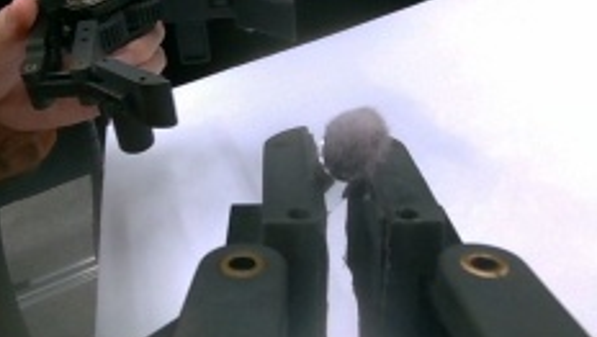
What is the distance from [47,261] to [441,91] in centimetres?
143.8

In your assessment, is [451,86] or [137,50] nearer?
[137,50]

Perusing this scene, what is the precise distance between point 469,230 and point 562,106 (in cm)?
12.6

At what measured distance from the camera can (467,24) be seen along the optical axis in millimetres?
500

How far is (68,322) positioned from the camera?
134.0cm

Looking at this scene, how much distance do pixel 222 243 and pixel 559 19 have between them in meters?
0.333

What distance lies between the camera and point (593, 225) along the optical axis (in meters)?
0.286

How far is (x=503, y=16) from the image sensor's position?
493 mm

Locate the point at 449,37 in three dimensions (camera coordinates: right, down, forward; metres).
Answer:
(0.131, -0.115, 0.488)

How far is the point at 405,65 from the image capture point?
46.6 cm

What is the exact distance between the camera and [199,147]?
444 millimetres

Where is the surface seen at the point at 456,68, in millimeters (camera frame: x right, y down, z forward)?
(125, -80, 442)

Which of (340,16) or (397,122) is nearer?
(397,122)

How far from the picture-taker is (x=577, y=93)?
37.5cm

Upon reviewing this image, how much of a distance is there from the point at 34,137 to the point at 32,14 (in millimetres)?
114

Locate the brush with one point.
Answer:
(358,142)

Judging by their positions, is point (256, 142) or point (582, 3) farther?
point (582, 3)

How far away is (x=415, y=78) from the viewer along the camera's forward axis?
446 mm
